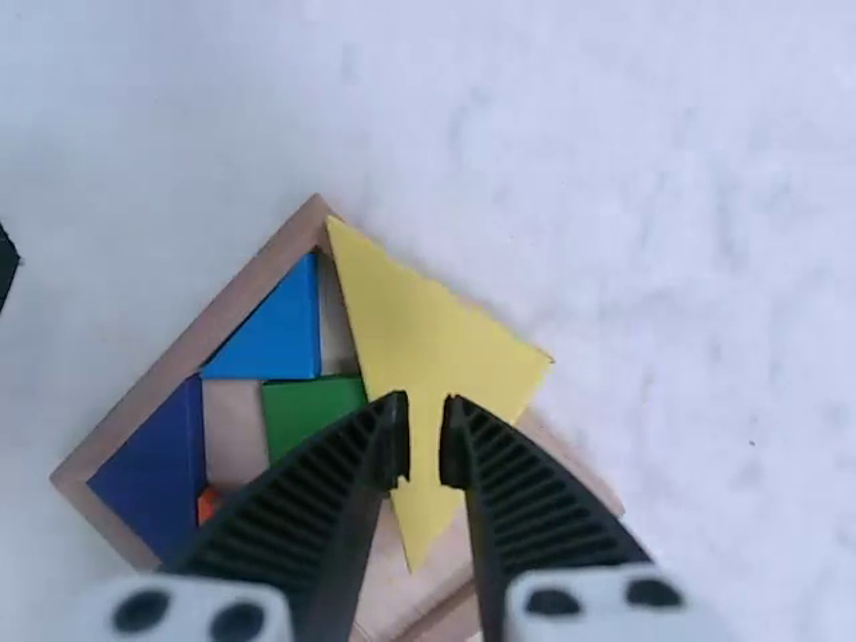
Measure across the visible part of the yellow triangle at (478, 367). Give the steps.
Real size ≈ 5.1 cm
Edge pixels: (367, 394), (545, 351)
Size in the image = √((545 − 367)² + (394 − 351)²) = 183 px
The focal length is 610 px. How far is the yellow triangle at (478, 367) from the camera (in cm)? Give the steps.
Distance = focal length × real size / size in the image = 610 × 5.1 / 183 = 17.0 cm
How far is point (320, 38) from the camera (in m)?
0.170
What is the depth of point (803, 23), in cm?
15.0
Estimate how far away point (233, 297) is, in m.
0.181
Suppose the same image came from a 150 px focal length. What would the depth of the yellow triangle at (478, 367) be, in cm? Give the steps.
Distance = focal length × real size / size in the image = 150 × 5.1 / 183 = 4.2 cm
